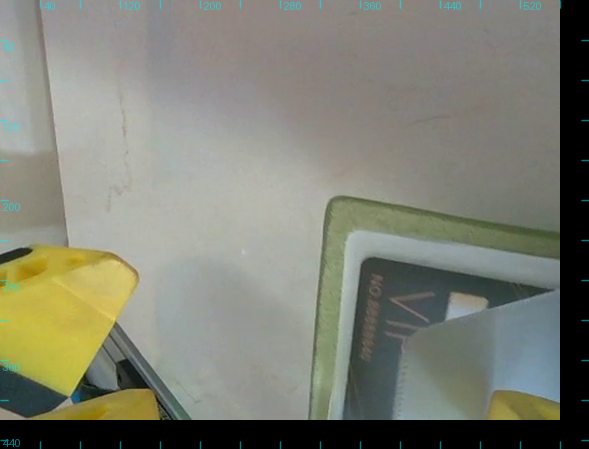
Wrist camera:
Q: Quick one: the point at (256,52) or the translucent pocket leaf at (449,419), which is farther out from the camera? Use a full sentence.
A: Between the translucent pocket leaf at (449,419) and the point at (256,52), the object deeper in the scene is the point at (256,52).
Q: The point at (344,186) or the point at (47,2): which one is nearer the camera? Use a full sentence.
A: Between the point at (344,186) and the point at (47,2), the one that comes first in depth is the point at (344,186).
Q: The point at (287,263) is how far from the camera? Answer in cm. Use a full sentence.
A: Along the camera's viewing axis, the point at (287,263) is 23 centimetres out.
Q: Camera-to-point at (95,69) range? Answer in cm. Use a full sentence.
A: The camera is separated from the point at (95,69) by 40 centimetres.
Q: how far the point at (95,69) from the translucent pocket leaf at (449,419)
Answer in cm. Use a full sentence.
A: The distance separating the point at (95,69) and the translucent pocket leaf at (449,419) is roughly 38 centimetres.
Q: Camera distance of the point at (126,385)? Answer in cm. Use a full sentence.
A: From where the picture was taken, the point at (126,385) is about 45 centimetres away.
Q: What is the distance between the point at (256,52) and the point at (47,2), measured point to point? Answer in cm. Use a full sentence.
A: The estimated distance from the point at (47,2) to the point at (256,52) is 34 centimetres.
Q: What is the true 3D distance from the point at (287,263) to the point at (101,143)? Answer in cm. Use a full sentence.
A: In the real scene, the point at (287,263) and the point at (101,143) are separated by 26 centimetres, point to point.
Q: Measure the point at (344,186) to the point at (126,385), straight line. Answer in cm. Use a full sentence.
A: The distance separating the point at (344,186) and the point at (126,385) is roughly 36 centimetres.
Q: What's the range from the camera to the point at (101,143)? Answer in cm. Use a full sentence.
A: In camera coordinates, the point at (101,143) has a depth of 42 centimetres.
